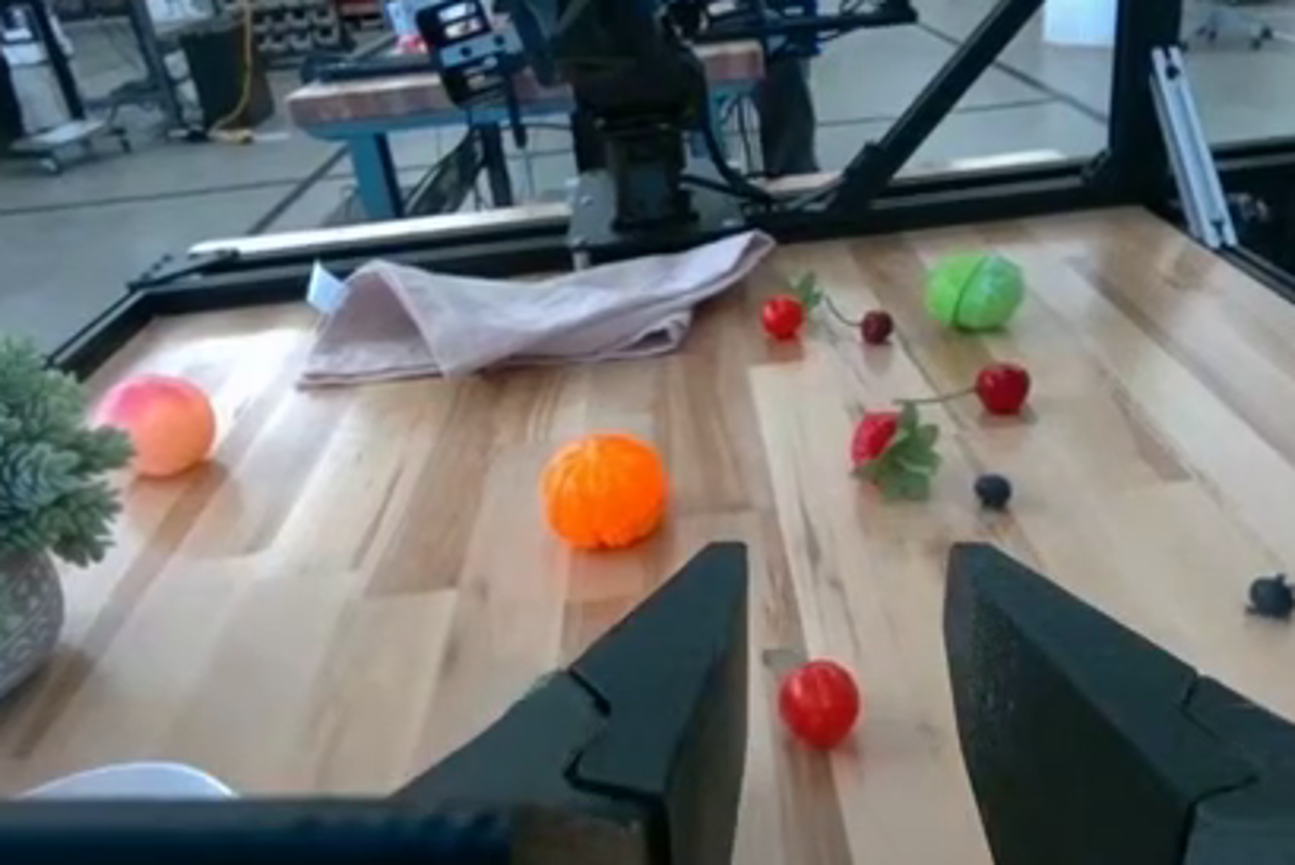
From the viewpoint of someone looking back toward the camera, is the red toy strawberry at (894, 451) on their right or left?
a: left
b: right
a
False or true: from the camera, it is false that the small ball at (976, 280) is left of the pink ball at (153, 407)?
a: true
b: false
a
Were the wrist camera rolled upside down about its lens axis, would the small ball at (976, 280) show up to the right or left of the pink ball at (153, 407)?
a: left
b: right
a
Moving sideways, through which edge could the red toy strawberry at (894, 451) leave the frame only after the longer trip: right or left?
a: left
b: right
a
